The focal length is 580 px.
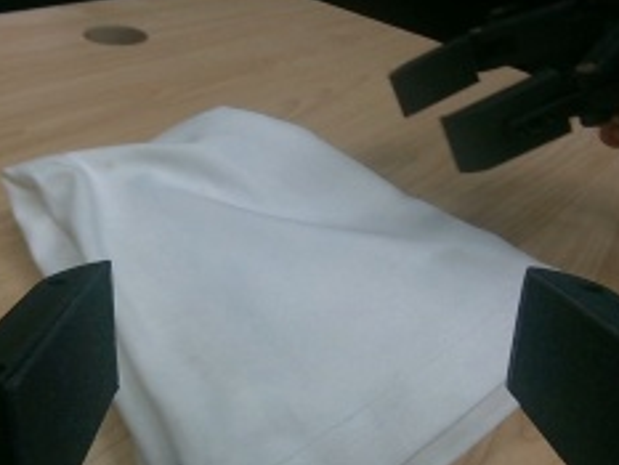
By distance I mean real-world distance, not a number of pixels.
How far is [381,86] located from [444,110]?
0.052m

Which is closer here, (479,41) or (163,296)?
(163,296)

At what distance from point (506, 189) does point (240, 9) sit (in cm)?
34.0

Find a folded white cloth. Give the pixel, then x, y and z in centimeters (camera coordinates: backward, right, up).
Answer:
(280,240), at (-21.3, -1.1, -0.3)

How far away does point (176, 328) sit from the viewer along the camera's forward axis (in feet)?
0.575

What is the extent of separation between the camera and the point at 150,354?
16.4 centimetres

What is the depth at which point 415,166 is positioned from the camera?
34.3cm

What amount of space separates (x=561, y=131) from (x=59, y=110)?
10.49 inches

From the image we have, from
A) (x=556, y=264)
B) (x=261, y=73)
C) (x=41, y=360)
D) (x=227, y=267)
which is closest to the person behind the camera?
(x=41, y=360)

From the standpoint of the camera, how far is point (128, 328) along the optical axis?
0.568 feet

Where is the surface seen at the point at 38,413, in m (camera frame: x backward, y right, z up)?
(-0.067, -0.033, -0.022)

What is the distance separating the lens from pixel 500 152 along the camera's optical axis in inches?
8.20

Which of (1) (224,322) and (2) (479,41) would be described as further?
(2) (479,41)

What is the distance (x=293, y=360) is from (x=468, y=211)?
6.74 inches

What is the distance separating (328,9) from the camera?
59.8 cm

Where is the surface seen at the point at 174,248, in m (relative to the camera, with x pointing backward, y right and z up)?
(-0.207, -0.050, -0.006)

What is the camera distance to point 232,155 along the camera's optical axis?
252mm

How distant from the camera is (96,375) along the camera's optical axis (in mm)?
87
